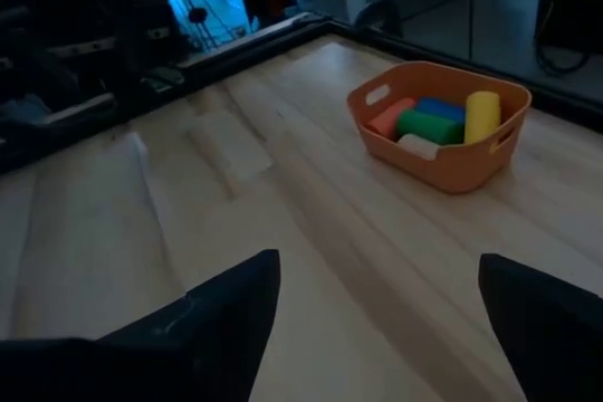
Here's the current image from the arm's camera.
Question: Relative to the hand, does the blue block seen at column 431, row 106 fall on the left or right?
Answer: Right.

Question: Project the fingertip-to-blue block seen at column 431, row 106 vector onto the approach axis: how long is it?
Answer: About 278 mm.

